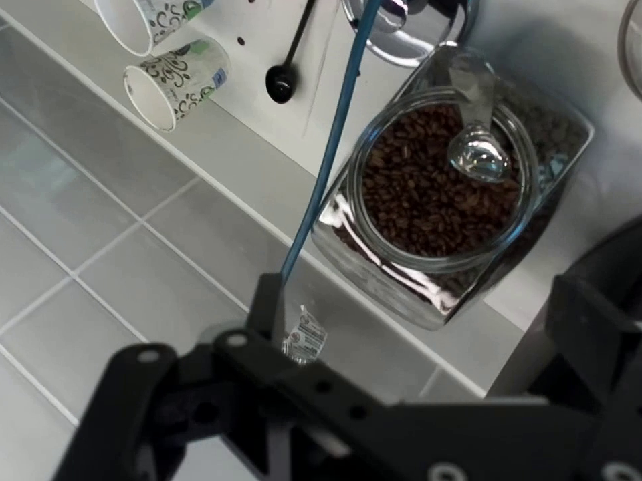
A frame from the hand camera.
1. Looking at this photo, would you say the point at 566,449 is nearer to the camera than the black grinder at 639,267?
Yes.
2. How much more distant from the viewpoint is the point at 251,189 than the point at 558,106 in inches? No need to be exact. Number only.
12
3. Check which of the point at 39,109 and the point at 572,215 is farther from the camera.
point at 39,109
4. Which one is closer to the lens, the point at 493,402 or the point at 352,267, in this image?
point at 493,402
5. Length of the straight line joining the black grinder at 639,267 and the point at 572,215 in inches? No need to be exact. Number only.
5
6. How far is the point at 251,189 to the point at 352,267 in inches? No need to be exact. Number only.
12
